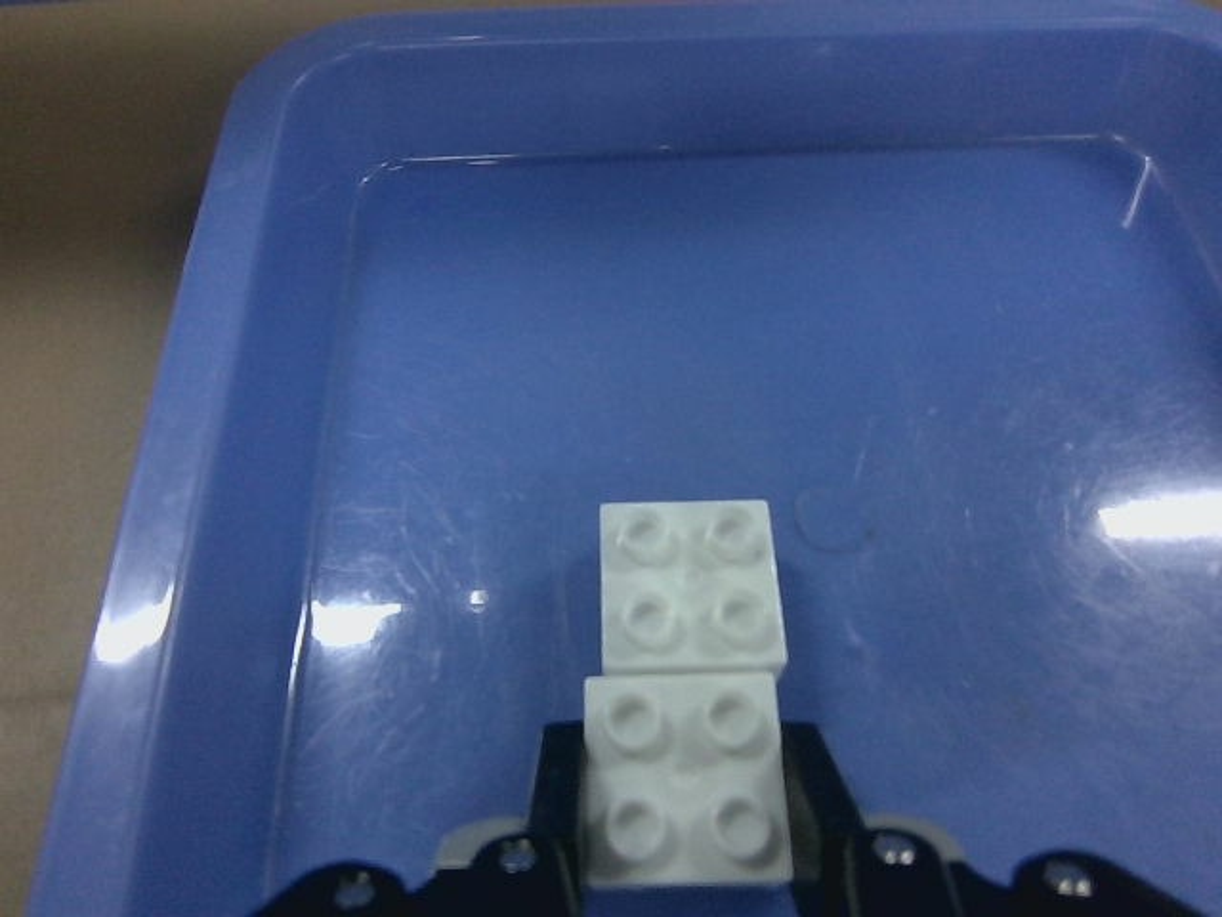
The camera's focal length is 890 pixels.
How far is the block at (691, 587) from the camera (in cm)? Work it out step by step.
True size ≈ 3.1 cm
Endpoints: (603, 590), (778, 586)
Size in the image = sqrt((778 - 603)^2 + (590 - 586)^2) = 175 px
Depth = focal length * true size / size in the image = 890 * 3.1 / 175 = 15.8 cm
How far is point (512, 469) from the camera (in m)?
0.194
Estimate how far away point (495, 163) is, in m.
0.242
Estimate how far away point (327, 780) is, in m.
0.160
